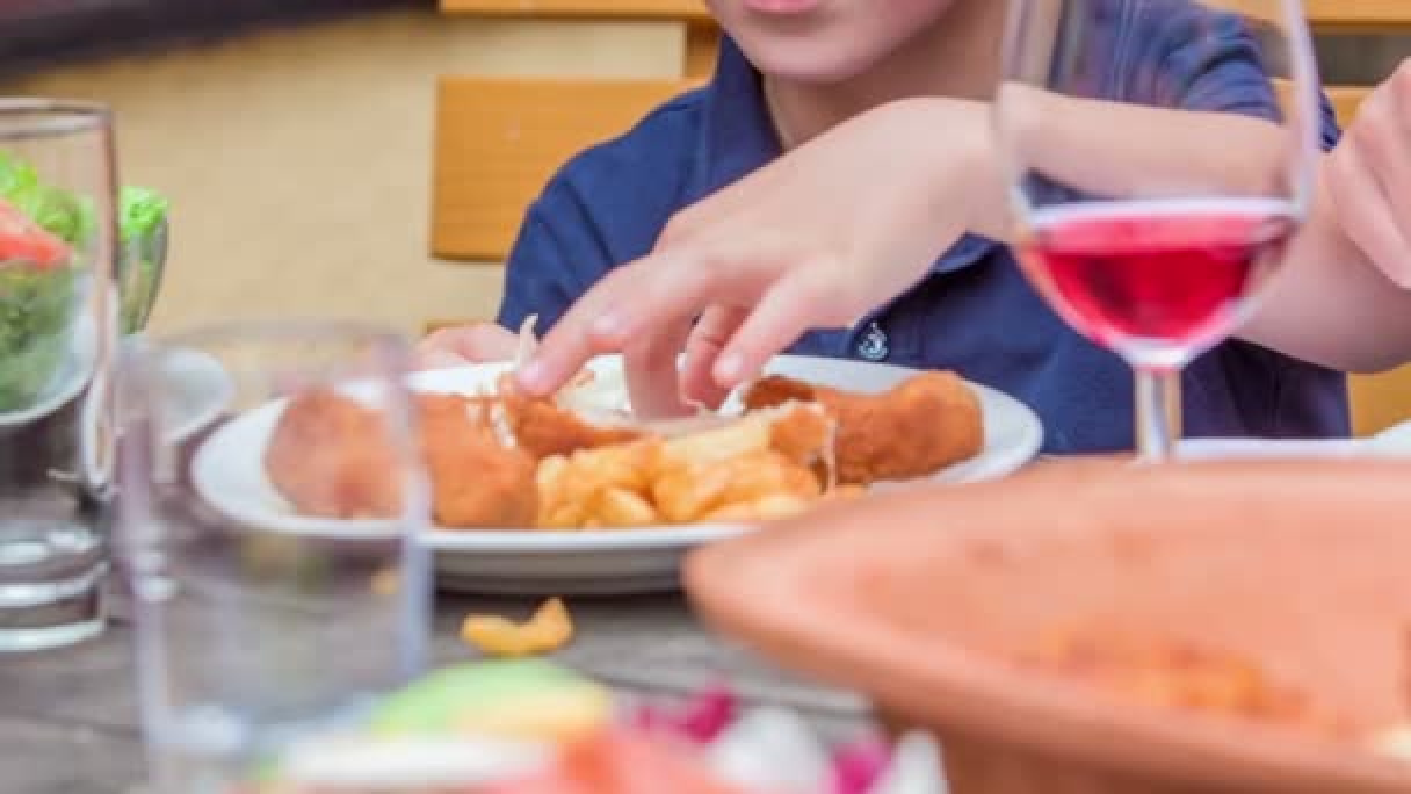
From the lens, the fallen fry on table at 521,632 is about 121 centimetres away.
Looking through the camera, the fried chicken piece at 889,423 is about 133 centimetres away.
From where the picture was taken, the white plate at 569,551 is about 124 centimetres away.
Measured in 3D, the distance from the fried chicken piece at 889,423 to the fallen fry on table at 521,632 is 18 centimetres.
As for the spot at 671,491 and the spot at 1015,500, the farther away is the spot at 671,491.
